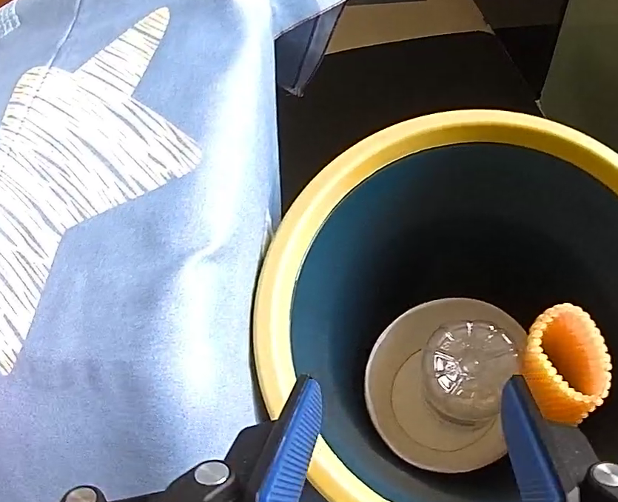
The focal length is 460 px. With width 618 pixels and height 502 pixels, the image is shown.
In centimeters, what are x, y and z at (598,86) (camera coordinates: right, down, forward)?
(49.0, -30.1, 64.5)

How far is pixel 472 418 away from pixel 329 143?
2.842 feet

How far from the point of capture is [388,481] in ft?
0.732

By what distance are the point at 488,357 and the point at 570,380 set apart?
0.204 feet

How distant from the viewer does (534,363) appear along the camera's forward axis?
18.1cm

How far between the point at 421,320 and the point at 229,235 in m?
0.194

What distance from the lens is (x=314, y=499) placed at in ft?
0.609

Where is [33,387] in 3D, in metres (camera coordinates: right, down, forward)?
(-0.129, 0.057, 0.173)

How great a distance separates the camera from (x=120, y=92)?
238 mm

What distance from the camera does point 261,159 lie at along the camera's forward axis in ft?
0.753

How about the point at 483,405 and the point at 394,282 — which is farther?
the point at 394,282

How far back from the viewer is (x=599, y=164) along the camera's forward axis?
21.0 centimetres

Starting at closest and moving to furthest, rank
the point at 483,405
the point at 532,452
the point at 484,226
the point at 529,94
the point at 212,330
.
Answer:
the point at 532,452
the point at 212,330
the point at 483,405
the point at 484,226
the point at 529,94

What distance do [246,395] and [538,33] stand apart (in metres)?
0.966

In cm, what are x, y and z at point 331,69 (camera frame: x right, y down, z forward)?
(4.3, -48.4, 115.3)

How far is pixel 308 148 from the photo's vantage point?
103.8 cm

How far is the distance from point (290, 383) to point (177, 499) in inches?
5.10

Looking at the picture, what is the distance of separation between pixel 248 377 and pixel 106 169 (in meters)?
0.124

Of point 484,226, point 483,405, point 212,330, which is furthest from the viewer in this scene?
point 484,226

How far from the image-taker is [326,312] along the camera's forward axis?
0.885 ft

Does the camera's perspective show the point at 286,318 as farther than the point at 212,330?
Yes

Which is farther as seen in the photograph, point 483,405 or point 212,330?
point 483,405

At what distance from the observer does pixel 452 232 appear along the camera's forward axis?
0.293 metres
